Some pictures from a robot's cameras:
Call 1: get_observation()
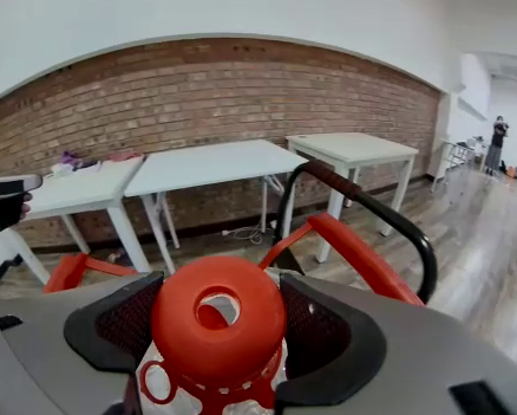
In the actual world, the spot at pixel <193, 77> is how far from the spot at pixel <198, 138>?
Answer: 15.5 inches.
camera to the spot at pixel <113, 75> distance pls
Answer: 26.2 inches.
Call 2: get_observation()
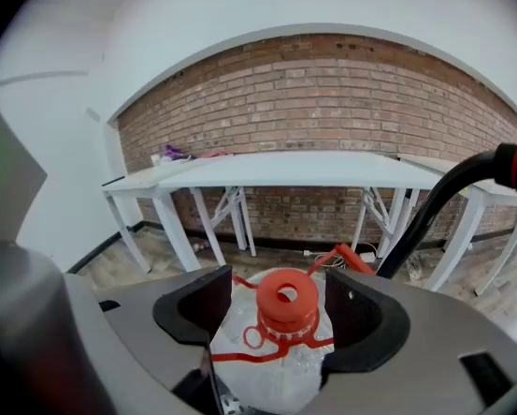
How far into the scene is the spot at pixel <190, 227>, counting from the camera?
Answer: 55.2 inches.
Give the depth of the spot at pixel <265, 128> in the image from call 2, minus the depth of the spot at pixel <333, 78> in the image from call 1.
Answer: -16.8 inches.
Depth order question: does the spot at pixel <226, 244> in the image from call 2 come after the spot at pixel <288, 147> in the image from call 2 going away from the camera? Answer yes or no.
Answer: Yes.
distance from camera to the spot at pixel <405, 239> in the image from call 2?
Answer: 5.0 inches.
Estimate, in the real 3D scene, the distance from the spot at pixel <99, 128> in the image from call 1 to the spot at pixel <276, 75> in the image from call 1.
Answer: 48.2 inches.
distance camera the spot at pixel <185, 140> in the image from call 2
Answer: 38.6 inches.
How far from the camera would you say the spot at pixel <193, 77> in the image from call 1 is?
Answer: 34.1 inches.
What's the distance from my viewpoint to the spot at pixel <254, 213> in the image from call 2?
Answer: 41.9 inches.
